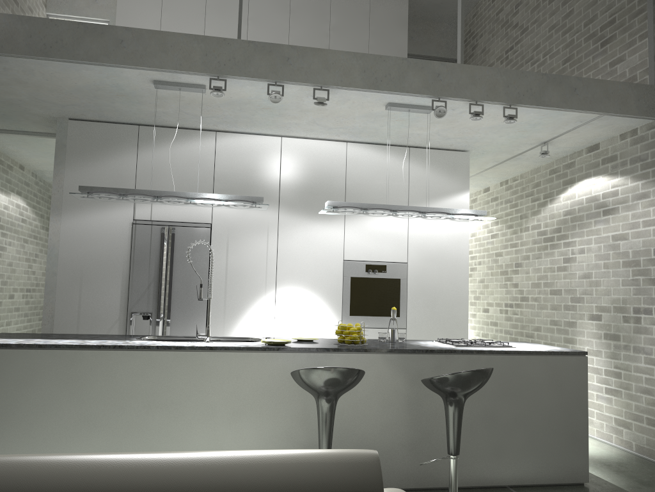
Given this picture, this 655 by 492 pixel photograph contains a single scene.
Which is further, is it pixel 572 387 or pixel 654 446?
pixel 654 446

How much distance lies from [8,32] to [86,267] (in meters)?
2.23

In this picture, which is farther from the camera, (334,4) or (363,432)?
(334,4)

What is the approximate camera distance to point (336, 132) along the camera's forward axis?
580 centimetres

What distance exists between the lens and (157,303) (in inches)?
218

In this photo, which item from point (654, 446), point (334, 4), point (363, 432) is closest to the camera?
point (363, 432)

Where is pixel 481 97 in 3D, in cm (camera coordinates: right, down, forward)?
(129, -124, 475)

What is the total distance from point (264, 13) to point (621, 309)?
612 centimetres

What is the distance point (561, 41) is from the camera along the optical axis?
658 centimetres

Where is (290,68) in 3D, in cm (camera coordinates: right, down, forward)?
(-29, -140, 446)

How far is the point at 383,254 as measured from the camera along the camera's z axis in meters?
6.03

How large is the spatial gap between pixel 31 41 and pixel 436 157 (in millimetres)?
3998

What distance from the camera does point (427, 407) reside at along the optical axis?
159 inches

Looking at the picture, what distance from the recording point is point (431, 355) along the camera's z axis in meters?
4.07

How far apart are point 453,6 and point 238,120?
526 centimetres

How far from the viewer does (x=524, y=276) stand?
7144 millimetres

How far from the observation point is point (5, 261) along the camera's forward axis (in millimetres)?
5950

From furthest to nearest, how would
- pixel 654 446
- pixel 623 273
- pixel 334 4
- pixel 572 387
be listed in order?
pixel 334 4, pixel 623 273, pixel 654 446, pixel 572 387

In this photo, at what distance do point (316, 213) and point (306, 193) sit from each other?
0.23m

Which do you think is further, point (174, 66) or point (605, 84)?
point (605, 84)

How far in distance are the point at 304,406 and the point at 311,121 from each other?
2773 millimetres

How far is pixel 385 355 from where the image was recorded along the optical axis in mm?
4003

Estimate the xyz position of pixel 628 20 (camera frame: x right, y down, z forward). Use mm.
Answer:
(2911, -2181, 5486)
